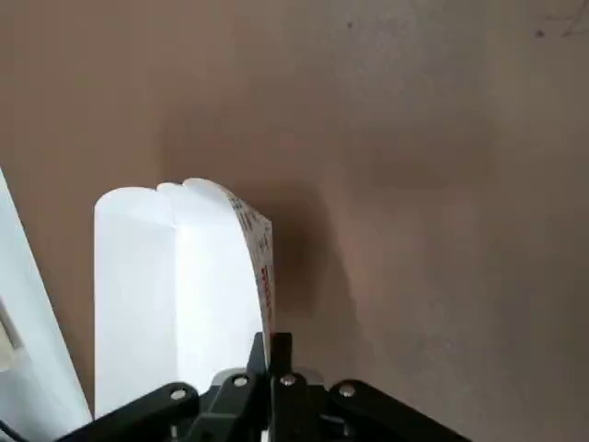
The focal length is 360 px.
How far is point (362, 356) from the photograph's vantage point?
0.218m

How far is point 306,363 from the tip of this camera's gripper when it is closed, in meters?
0.088

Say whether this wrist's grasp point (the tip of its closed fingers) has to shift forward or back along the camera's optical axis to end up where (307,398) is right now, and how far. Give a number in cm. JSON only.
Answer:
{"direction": "back", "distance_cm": 5.7}

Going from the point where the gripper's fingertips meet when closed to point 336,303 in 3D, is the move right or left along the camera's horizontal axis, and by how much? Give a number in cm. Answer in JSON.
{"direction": "right", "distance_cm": 3.3}

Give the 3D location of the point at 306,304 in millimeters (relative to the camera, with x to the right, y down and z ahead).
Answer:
(7, 51, 222)

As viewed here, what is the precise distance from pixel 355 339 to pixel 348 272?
0.143 feet

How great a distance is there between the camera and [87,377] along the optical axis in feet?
1.078

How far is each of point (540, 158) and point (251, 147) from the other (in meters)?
0.146

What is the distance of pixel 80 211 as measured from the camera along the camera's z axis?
0.916 feet

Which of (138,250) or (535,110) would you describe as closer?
(535,110)

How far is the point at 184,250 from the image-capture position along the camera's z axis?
0.199m

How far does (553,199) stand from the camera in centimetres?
16.0

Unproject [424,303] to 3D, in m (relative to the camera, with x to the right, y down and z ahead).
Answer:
(0.071, 0.044, 0.195)

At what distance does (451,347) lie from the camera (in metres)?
0.195

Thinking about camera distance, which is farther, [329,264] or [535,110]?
[329,264]

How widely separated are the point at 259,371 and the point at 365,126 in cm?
12.8

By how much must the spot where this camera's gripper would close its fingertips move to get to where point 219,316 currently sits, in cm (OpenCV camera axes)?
(-3.3, -0.4, 3.7)

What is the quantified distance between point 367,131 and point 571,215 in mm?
100

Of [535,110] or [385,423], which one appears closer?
[385,423]

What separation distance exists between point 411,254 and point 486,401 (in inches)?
3.65

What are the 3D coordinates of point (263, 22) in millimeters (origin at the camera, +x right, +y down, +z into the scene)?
(-17, -107, 189)

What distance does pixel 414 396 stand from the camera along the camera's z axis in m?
0.211

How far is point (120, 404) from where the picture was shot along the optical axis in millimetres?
187

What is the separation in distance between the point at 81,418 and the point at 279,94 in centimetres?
36.9

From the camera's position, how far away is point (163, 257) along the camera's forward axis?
199mm

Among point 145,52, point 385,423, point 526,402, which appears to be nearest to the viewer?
point 385,423

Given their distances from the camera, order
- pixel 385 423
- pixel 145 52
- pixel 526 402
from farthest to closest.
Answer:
pixel 145 52
pixel 526 402
pixel 385 423
